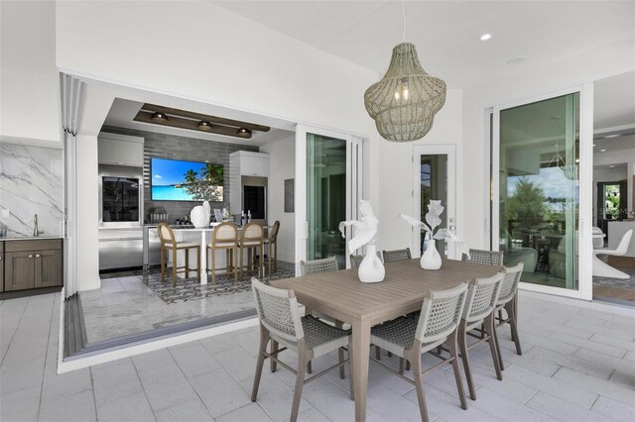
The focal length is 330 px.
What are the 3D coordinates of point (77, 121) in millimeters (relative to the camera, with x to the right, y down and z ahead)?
(-2990, -1121, 4066)

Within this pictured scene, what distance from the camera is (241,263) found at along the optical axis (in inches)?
217

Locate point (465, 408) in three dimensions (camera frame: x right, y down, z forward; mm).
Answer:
(905, 1208, 1988)

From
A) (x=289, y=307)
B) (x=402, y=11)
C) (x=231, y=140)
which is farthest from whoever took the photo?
(x=231, y=140)

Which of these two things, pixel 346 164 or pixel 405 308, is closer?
pixel 405 308

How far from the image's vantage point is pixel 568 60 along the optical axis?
426 cm

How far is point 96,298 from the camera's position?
431 centimetres

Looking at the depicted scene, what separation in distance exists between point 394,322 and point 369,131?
3194mm

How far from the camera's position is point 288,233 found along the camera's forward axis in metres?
7.60

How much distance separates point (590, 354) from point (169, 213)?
7161mm

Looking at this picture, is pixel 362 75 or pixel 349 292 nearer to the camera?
pixel 349 292

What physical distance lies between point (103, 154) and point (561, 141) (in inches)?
295

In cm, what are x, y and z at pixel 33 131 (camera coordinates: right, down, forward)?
(-398, -112, 456)

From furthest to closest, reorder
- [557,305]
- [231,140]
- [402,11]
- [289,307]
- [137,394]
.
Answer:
[231,140], [557,305], [402,11], [137,394], [289,307]

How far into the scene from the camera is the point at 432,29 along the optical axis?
3.63 metres

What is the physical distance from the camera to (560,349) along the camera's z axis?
2844mm

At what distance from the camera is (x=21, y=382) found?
230 cm

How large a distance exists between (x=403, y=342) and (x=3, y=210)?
6.06 metres

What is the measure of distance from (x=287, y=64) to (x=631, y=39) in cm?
400

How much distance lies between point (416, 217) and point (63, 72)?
4753 mm

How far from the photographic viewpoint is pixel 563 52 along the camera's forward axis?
4.14m

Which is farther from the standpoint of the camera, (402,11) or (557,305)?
(557,305)

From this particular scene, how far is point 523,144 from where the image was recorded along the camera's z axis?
15.8 feet
